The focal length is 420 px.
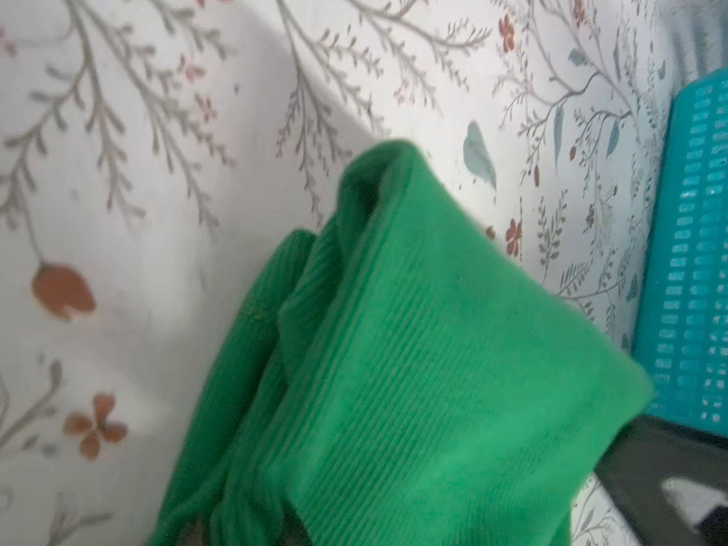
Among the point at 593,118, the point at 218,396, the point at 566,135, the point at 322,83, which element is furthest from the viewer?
the point at 593,118

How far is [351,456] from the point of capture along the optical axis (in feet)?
0.313

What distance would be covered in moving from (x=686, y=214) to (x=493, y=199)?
26.3cm

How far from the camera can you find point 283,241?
0.350 ft

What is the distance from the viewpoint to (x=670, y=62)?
1.327 ft

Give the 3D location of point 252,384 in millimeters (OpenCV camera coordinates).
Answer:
(-27, 25, 96)

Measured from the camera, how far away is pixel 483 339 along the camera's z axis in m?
0.116

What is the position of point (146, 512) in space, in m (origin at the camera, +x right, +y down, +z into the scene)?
(-0.045, 0.047, 0.078)

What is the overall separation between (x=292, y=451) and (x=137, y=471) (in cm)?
3.2

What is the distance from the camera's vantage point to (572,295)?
0.885 feet

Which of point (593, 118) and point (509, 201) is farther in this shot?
point (593, 118)

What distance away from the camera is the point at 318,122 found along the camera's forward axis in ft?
0.382

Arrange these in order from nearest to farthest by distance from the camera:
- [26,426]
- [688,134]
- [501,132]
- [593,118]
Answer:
[26,426] < [501,132] < [593,118] < [688,134]

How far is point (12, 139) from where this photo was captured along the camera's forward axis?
0.060 metres

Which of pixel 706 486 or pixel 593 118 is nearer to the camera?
pixel 706 486

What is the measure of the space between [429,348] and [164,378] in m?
0.061

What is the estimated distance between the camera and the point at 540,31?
0.224 metres

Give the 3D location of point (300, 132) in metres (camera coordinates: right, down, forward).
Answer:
(-0.017, -0.034, 0.111)

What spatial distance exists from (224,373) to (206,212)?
0.114 feet

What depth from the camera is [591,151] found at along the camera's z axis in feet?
0.922

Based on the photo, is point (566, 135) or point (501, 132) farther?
point (566, 135)

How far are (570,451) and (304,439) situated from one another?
101mm

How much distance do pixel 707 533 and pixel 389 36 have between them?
0.520 feet
